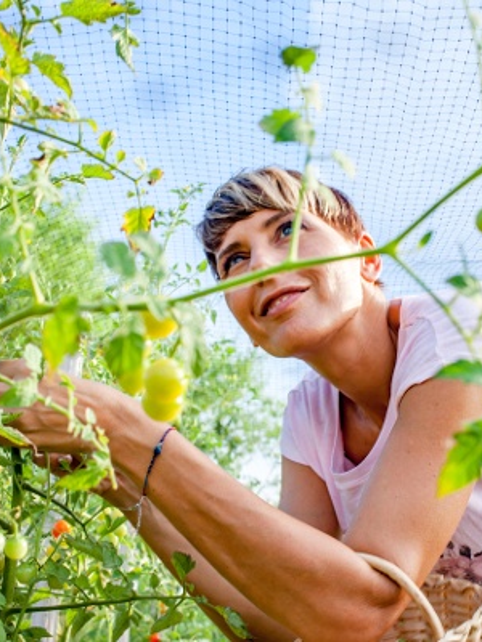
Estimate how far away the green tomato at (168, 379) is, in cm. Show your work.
Edges: (166, 357), (166, 401)
Physical size ≈ 2.4 cm
Size in the image = 401 - 357 = 44 px
Focal length ≈ 930 px
Distance = focal length × physical size / size in the image = 930 × 2.4 / 44 = 50.7 cm
